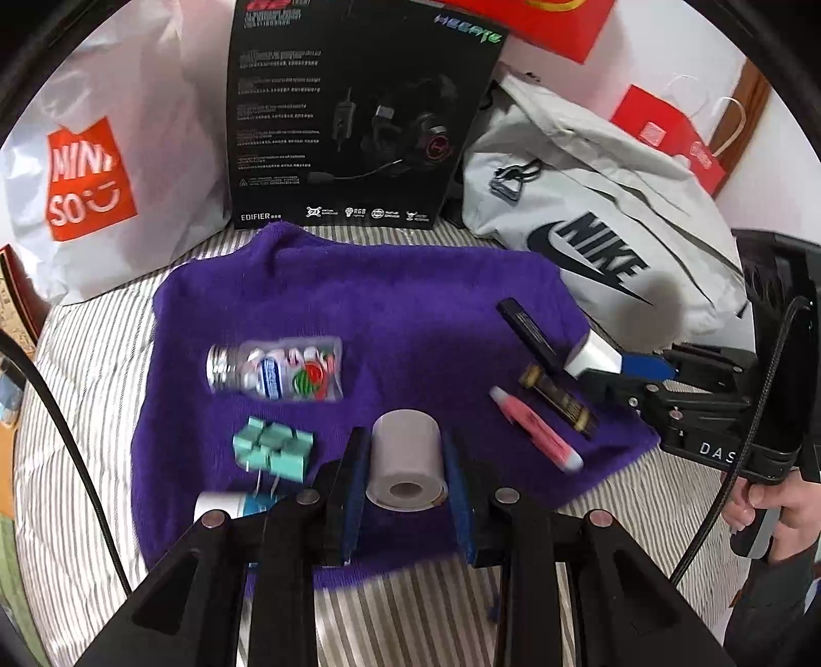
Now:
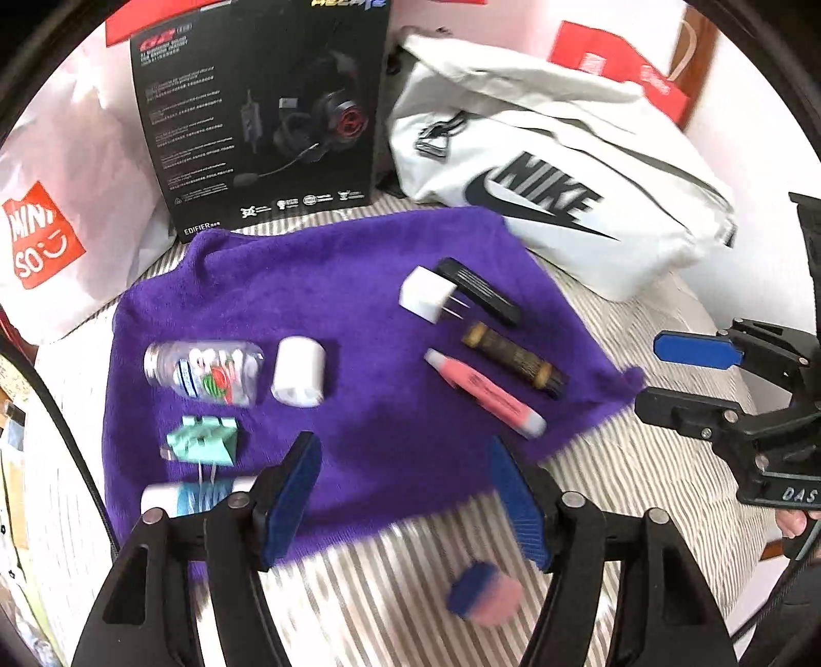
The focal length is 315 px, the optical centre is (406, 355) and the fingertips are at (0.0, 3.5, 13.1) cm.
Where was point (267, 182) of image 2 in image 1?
[340, 186]
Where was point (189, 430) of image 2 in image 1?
[261, 437]
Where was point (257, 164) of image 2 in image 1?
[336, 165]
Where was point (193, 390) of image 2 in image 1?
[276, 391]
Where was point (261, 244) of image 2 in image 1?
[338, 251]
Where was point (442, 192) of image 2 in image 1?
[505, 233]
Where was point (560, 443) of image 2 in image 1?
[589, 482]
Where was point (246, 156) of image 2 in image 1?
[327, 154]
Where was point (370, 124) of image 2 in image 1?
[455, 154]
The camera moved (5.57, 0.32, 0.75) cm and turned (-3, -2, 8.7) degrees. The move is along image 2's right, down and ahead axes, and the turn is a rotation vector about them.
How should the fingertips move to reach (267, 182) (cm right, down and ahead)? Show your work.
Same point in image 1: (340, 186)
Lens distortion: too large to triangulate
Estimated depth ~ 24.0 cm
Right of the camera ~ -12.9 cm
Down from the camera ~ -16.1 cm
Offset = (right, down, depth) - fingertips = (-12.9, -16.1, 24.0) - (0.0, 3.5, 13.1) = (-12.9, -19.6, 10.9) cm
Between the fingers? no
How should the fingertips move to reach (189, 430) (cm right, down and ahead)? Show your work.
Same point in image 1: (261, 437)
Lens distortion: too large to triangulate
Estimated depth ~ 15.1 cm
Right of the camera ~ -12.9 cm
Down from the camera ~ 4.5 cm
Offset = (right, down, depth) - fingertips = (-12.9, 4.5, 15.1) - (0.0, 3.5, 13.1) = (-12.9, 1.0, 2.0) cm
Between the fingers? no
